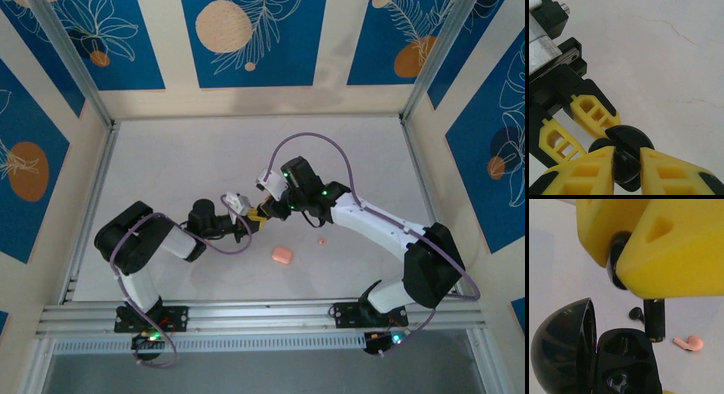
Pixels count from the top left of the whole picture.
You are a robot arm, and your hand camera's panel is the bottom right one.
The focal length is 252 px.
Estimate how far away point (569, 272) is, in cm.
35.2
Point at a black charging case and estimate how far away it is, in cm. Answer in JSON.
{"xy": [627, 374], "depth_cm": 7.8}
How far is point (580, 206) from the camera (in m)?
0.067
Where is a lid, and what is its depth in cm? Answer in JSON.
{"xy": [561, 352], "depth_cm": 6.4}
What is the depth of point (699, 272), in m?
0.051
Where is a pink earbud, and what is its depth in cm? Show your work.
Position in the image: (691, 343)
Edge pixels: (673, 343), (703, 343)
Apparent size = 703 - 673 = 30 px
Real size ≈ 3.2 cm
Distance = focal length × real size / apparent size = 252 × 3.2 / 30 = 26.9 cm
